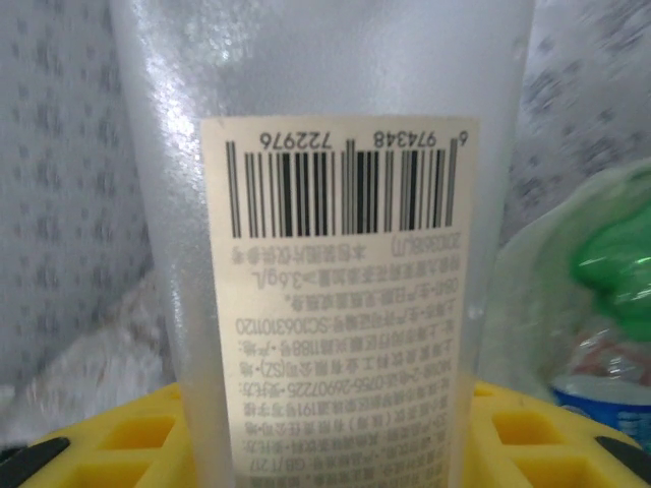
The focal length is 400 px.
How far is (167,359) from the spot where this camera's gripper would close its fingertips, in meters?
0.575

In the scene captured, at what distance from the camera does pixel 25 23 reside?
0.548m

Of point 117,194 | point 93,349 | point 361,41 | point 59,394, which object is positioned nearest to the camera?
point 361,41

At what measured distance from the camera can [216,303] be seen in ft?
0.166

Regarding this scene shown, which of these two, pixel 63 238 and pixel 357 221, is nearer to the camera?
pixel 357 221

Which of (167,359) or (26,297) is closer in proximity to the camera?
(167,359)

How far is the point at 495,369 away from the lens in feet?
0.531

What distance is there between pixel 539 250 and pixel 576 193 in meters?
0.048

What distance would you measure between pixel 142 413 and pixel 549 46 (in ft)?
1.373

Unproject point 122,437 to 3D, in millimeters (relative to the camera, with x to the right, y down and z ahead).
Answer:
(-34, 32, 65)

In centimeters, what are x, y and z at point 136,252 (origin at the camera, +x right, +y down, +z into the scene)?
(-36.9, 1.6, 76.8)

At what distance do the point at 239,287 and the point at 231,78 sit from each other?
0.080ft

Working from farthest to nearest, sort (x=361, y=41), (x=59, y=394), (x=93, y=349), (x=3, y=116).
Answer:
(x=93, y=349)
(x=59, y=394)
(x=3, y=116)
(x=361, y=41)

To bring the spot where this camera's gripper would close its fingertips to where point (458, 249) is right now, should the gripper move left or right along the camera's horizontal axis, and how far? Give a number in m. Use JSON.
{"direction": "right", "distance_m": 0.016}

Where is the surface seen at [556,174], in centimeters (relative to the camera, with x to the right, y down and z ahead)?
(25.5, -7.8, 43.6)

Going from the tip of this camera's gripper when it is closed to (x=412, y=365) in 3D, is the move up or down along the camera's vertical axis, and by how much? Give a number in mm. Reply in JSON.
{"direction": "up", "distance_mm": 19}

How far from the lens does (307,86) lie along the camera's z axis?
1.81 inches

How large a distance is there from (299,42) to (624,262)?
8.63 inches

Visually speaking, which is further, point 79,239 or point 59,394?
point 79,239

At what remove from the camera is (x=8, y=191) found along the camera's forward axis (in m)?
0.588

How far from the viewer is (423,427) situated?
2.20 inches

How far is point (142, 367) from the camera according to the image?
0.599m

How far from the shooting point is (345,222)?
47 millimetres

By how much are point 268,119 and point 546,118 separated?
437 mm

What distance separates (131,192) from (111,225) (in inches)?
2.73

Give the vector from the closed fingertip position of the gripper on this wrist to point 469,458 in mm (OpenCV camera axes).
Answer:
(20, -3, -34)

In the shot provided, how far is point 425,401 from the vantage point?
5.5 centimetres
